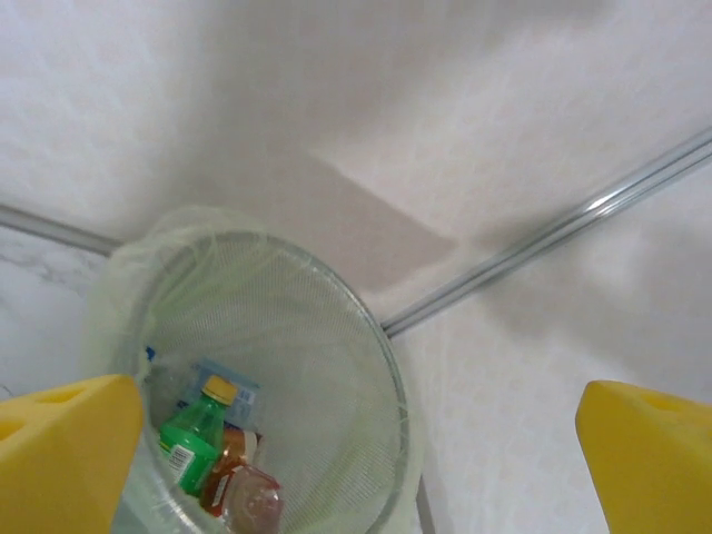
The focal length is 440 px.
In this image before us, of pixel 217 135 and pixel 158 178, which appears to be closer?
pixel 217 135

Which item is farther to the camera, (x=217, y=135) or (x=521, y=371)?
(x=521, y=371)

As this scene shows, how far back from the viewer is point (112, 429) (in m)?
0.086

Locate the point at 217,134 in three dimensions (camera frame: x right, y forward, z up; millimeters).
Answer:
(-158, 499, 151)

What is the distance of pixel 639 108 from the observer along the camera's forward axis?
0.577 meters

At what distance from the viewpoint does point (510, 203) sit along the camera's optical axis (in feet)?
2.308

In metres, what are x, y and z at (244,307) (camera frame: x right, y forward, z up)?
(-0.118, 0.464, -0.045)

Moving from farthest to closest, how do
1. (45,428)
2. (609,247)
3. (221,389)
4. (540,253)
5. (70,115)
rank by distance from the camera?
(540,253), (609,247), (70,115), (221,389), (45,428)

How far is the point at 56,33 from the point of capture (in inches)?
15.12

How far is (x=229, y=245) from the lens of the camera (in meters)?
0.371

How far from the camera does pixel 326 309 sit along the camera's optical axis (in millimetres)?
458

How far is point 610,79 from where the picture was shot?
52.6cm

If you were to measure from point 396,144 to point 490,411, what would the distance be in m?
0.517

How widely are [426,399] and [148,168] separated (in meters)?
0.668

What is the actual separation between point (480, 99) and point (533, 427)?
536 mm

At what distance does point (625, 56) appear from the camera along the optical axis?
50.1 cm

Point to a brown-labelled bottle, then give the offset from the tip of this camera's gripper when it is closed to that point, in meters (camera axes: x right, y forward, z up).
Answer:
(216, 486), offset (-0.119, 0.273, -0.159)

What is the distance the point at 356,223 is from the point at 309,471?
367 millimetres

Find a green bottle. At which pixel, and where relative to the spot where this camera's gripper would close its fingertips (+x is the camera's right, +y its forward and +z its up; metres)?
(195,439), offset (-0.142, 0.288, -0.125)
